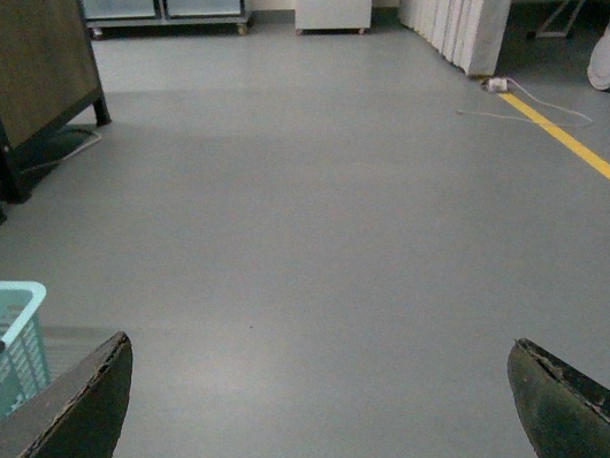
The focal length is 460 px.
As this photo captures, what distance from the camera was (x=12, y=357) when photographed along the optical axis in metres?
0.553

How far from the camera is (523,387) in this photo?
9.5cm

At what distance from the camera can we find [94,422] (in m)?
0.079

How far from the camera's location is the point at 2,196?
1.251 m

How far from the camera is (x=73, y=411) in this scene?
72mm

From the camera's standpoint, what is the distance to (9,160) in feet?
3.928

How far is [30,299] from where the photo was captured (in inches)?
23.63

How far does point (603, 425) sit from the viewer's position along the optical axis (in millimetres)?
75

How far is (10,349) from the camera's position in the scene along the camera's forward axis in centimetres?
55.3
